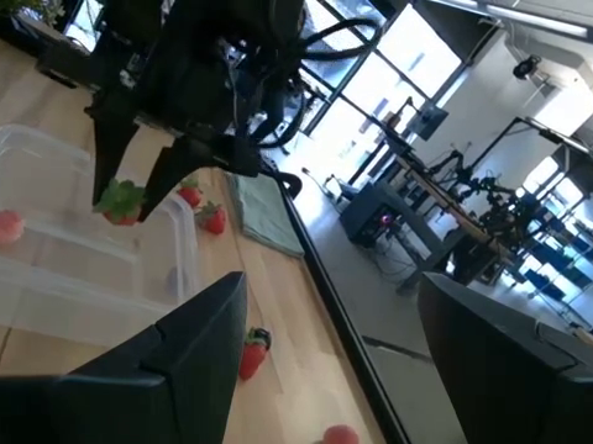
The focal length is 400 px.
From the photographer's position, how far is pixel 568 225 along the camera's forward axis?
14.035ft

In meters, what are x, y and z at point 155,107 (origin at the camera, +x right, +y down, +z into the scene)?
(-0.106, -0.085, 0.303)

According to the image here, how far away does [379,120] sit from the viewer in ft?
13.832

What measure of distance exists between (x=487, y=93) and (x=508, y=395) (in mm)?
4952

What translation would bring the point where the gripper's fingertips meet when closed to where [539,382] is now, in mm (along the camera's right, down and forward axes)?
(26, 7, -46)

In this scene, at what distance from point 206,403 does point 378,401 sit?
454 millimetres

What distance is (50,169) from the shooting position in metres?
0.363

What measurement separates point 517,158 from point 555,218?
0.786 metres

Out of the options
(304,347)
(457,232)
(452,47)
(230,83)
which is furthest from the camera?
(452,47)

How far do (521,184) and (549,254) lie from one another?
0.816 m

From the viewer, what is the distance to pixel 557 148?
4.313 meters

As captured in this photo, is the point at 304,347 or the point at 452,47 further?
the point at 452,47

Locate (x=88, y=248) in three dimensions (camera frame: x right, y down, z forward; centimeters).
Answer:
(-19.4, 2.5, 37.9)

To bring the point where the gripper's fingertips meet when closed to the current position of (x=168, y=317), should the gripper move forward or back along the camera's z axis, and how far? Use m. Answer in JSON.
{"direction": "back", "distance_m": 0.032}

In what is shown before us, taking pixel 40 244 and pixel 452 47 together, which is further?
pixel 452 47

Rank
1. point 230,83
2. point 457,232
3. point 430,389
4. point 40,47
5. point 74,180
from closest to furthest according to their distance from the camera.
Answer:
point 230,83, point 74,180, point 40,47, point 430,389, point 457,232

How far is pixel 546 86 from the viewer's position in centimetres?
429.6

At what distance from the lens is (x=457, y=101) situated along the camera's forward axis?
435.8cm

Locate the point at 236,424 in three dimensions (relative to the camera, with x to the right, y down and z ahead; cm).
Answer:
(-5.0, 16.9, 33.4)

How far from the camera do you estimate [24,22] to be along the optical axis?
634 mm

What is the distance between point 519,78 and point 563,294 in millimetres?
2378

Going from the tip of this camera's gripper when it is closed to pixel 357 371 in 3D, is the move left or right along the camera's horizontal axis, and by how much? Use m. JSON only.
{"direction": "right", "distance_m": 0.065}

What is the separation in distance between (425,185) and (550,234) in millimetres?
2000

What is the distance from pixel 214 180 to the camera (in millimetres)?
689

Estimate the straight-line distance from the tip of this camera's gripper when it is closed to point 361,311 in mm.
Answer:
2664

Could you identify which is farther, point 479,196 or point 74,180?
point 479,196

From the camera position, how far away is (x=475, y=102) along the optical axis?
4355 mm
